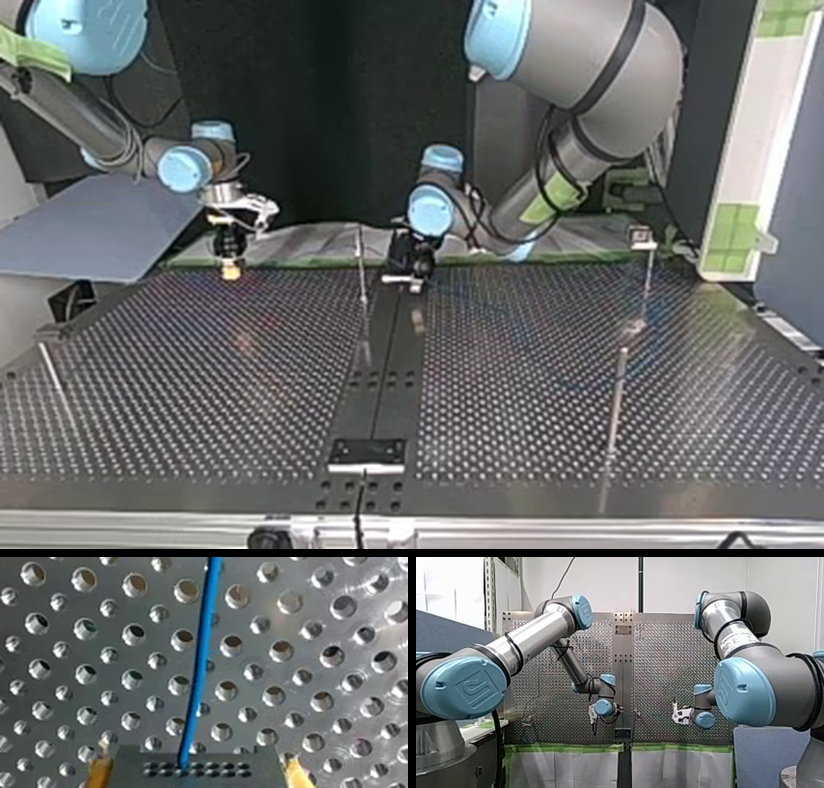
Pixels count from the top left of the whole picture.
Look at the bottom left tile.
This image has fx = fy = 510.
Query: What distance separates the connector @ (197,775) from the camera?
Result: The connector @ (197,775) appears at a camera distance of 119 mm.
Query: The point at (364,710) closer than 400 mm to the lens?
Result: yes
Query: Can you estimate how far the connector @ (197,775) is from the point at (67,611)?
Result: Measured in 3D, the distance from the point at (67,611) to the connector @ (197,775) is 113 mm.
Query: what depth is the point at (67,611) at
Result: Looking through the camera, the point at (67,611) is about 206 mm away.
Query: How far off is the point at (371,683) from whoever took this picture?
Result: Relative to the camera, the point at (371,683) sits at a depth of 209 mm.
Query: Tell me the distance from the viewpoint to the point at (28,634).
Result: Measured from the camera, the point at (28,634) is 211 mm away.
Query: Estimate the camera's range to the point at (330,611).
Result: The distance from the camera to the point at (330,611) comes out to 199 mm.
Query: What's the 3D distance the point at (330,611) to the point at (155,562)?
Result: In the real scene, the point at (330,611) and the point at (155,562) are separated by 70 mm, point to point.
